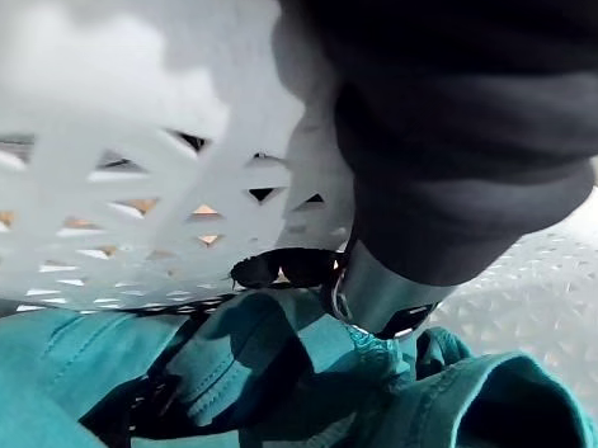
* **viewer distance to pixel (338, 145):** 6.9 cm.
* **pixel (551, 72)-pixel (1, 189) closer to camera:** Pixel (551, 72).
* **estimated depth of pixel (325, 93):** 6.6 cm.
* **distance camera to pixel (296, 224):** 8.6 cm.
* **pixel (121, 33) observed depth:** 5.3 cm.
